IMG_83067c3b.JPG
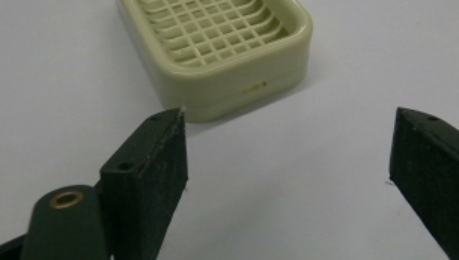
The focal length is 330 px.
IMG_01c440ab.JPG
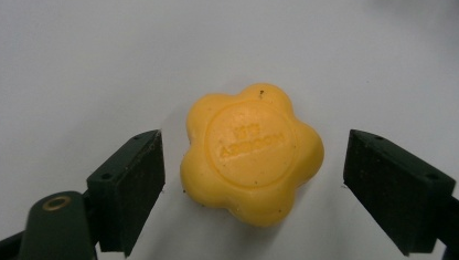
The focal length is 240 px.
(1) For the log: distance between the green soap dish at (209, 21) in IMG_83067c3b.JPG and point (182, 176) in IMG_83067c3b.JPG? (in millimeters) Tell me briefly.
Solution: Just about 118 millimeters.
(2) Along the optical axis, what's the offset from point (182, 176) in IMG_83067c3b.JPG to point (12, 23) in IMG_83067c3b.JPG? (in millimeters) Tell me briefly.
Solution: Point (12, 23) in IMG_83067c3b.JPG is farther by 115 millimeters.
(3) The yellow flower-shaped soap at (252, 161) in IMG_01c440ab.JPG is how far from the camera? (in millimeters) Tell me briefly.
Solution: 96 millimeters.
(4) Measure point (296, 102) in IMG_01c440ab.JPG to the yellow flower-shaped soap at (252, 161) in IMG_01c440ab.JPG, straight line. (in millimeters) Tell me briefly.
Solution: The distance is about 64 millimeters.
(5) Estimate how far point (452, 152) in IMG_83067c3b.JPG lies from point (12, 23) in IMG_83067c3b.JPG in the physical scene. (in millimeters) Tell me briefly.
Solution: Straight line: 243 millimeters.
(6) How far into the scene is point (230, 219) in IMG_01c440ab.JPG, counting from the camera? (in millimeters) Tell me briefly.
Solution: Around 121 millimeters.
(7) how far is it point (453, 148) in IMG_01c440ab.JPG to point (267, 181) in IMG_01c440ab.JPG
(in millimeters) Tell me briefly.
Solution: Close to 120 millimeters.
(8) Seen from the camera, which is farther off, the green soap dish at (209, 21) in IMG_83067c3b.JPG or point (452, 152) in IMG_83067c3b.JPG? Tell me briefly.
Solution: Looks like the green soap dish at (209, 21) in IMG_83067c3b.JPG.
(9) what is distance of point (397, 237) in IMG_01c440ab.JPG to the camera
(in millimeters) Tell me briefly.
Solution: About 71 millimeters from the camera.
